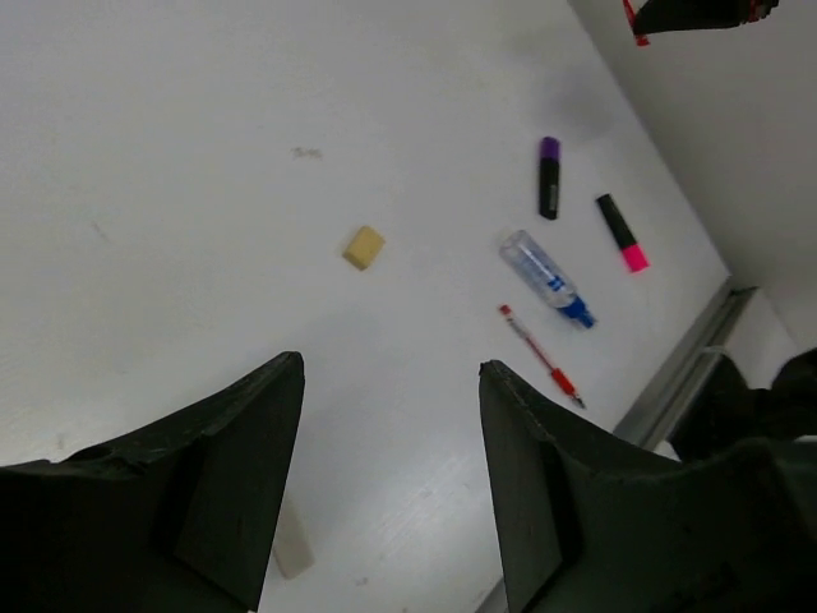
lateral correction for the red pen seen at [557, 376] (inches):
right by 6.0
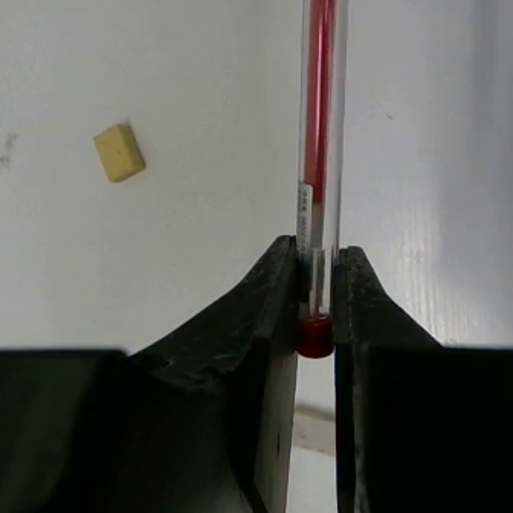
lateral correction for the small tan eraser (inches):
left by 5.5
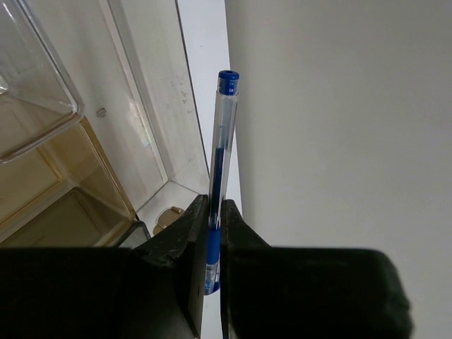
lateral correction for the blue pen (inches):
right by 0.3
